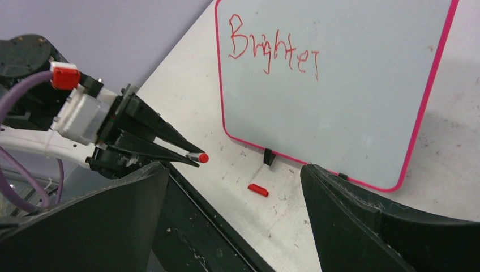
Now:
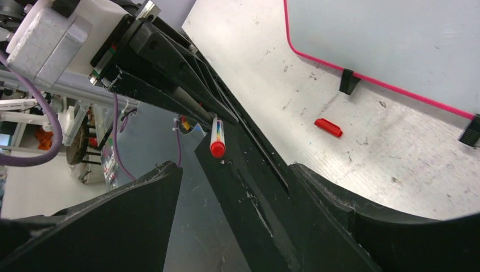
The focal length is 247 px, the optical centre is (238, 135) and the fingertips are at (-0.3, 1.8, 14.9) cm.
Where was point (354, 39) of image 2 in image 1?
[269, 129]
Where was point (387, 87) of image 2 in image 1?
[293, 160]
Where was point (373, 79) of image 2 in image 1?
[284, 155]
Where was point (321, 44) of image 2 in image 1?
[247, 131]
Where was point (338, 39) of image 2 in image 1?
[259, 128]
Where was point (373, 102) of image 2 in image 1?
[285, 170]
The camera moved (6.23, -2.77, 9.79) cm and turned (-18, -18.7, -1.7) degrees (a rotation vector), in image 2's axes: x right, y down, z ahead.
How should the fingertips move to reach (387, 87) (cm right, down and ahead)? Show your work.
In image 1: (293, 160)
Lens distortion: small
Without the rotation = (293, 160) rotated by (18, 18.7, 1.7) degrees = (391, 82)
Parallax in y = 82 - 87 = -5 px, too small to triangulate
Depth by eye: about 28.6 cm
Right of the camera: about 17.5 cm
Down from the camera: about -5.6 cm
Offset = (right, down, depth) - fingertips = (17.5, -5.6, 28.6) - (-0.3, 1.8, 14.9) = (17.8, -7.4, 13.7) cm
Is that point where the fingertips would close? no
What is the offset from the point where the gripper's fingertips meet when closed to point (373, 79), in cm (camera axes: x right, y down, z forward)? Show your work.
In image 1: (284, 155)
Lens distortion: small
Without the rotation = (284, 155) rotated by (18, 18.7, 1.7) degrees = (380, 76)
Parallax in x = 380 - 373 = 7 px, too small to triangulate
Depth by eye: about 29.7 cm
Right of the camera: about 16.4 cm
Down from the camera: about -6.8 cm
Offset = (right, down, depth) - fingertips = (16.4, -6.8, 29.7) - (-0.3, 1.8, 14.9) = (16.7, -8.6, 14.8) cm
Is that point where the fingertips would close? no
